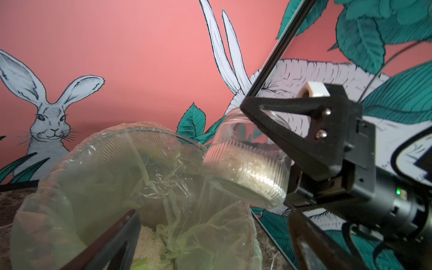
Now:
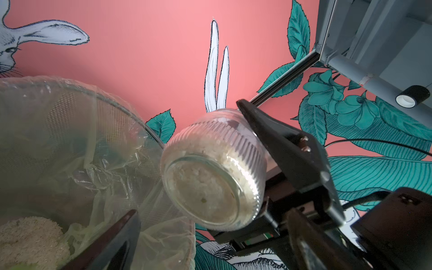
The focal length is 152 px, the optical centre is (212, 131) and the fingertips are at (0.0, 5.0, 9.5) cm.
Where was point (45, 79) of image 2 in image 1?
[87, 142]
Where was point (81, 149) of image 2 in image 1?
[138, 174]
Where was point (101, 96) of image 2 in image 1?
[131, 129]
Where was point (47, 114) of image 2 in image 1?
[102, 162]
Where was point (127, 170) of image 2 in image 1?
[177, 175]
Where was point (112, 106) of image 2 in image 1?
[143, 131]
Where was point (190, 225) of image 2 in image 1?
[245, 208]
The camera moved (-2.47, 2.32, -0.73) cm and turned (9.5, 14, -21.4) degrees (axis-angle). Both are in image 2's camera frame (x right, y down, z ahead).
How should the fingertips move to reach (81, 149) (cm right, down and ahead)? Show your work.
Same point in image 1: (138, 174)
Lens distortion: small, but non-square pixels can throw off triangulation
Depth ≈ 24.7 cm
Right of the camera = (x - centre x) * depth / focal length = (81 - 212) * 24.7 / 152 = -21.3 cm
Down from the camera = (y - centre y) * depth / focal length = (149 - 131) * 24.7 / 152 = 2.9 cm
Offset = (right, down, depth) - fingertips = (-21.3, 2.9, 24.7) - (0.0, 5.0, 9.5) = (-21.3, -2.1, 15.2) cm
Between the fingers? no
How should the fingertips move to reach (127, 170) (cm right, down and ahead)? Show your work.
Same point in image 1: (177, 175)
Lens distortion: small, but non-square pixels can throw off triangulation
Depth ≈ 29.9 cm
Right of the camera ≈ -16.7 cm
Down from the camera ≈ 7.3 cm
Offset = (right, down, depth) - fingertips = (-16.7, 7.3, 29.9) - (0.0, 5.0, 9.5) = (-16.7, 2.3, 20.4) cm
Between the fingers? no
